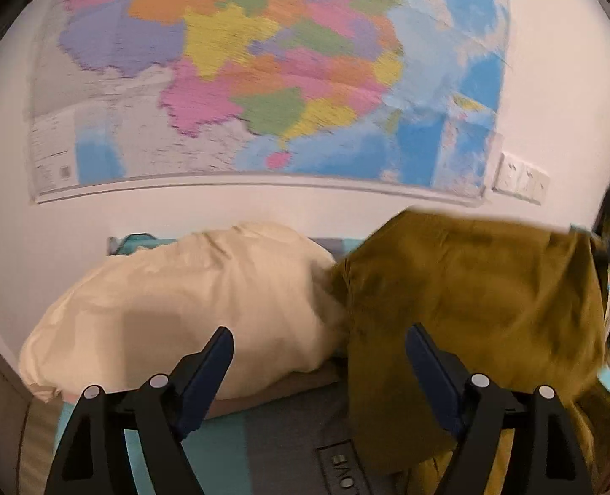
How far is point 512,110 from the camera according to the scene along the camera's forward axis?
347 mm

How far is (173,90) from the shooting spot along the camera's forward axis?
0.922ft

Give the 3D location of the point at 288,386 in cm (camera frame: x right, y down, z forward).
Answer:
(-1.7, 13.4, 22.4)

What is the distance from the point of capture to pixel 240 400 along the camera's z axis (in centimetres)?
20.2

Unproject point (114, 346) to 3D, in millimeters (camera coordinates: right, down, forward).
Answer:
(-169, 85, 169)

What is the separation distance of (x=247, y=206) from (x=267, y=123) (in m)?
0.133

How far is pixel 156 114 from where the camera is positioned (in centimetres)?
29.2

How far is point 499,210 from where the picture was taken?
1.547ft

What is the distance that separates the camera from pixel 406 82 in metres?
0.322

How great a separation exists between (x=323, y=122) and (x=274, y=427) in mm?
384

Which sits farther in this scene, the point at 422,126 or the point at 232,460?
the point at 422,126

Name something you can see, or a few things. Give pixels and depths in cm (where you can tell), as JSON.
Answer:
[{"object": "grey-and-teal bedspread", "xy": [275, 446], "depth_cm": 18.1}, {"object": "cream pillow", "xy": [182, 307]}]

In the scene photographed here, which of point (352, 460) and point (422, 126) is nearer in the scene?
point (352, 460)

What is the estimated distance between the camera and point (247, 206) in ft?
1.302

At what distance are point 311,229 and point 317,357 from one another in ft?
0.800

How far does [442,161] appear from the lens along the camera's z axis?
39.9 cm

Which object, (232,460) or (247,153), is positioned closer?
(232,460)

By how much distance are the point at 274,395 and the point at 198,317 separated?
4.00 inches
